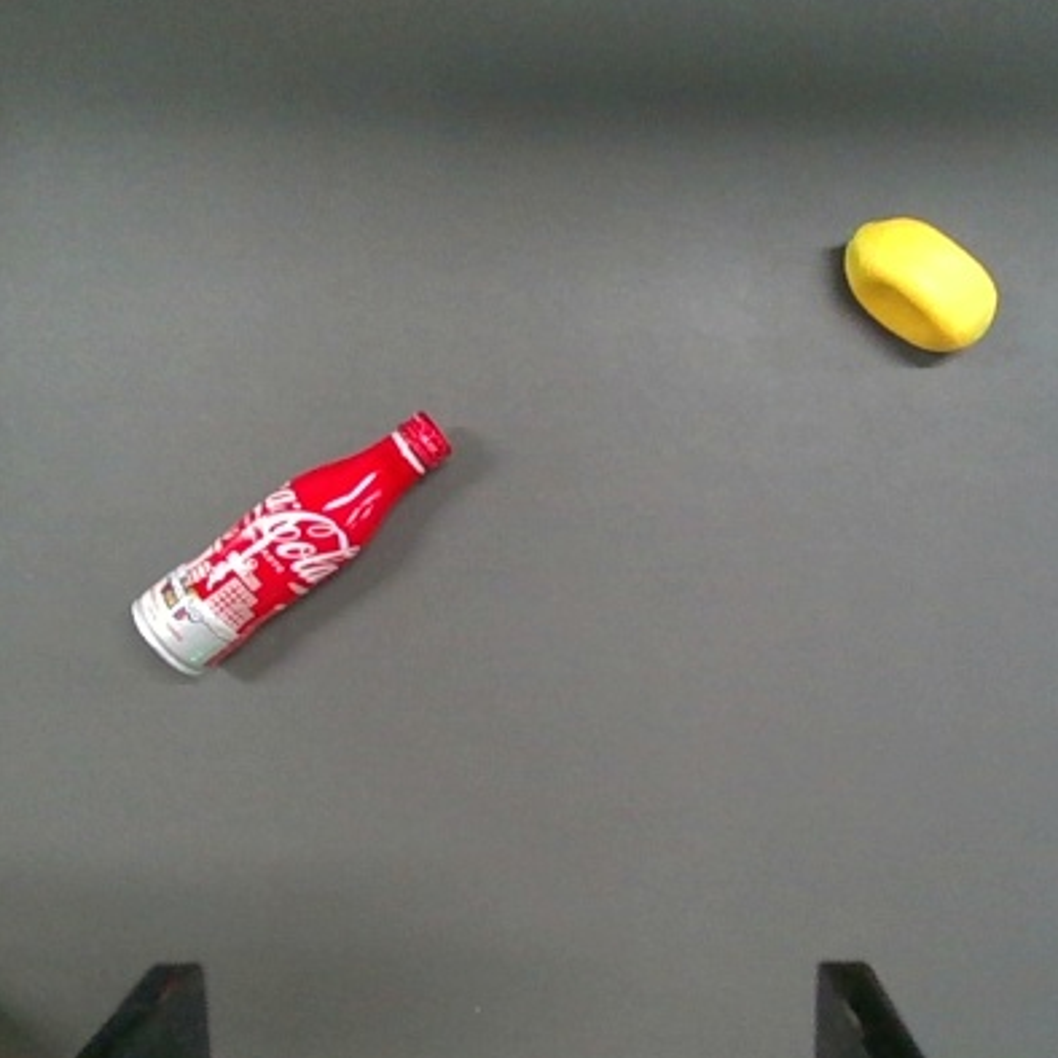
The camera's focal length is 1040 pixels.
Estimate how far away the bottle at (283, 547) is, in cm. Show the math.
True size ≈ 18.7 cm
Edges: (155, 648), (439, 427)
Apparent size = √((439 - 155)² + (648 - 427)²) = 360 px
Distance = focal length × true size / apparent size = 1040 × 18.7 / 360 = 54.0 cm
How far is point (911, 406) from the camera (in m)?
0.575
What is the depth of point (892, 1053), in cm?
11.2
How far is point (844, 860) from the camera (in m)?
0.594
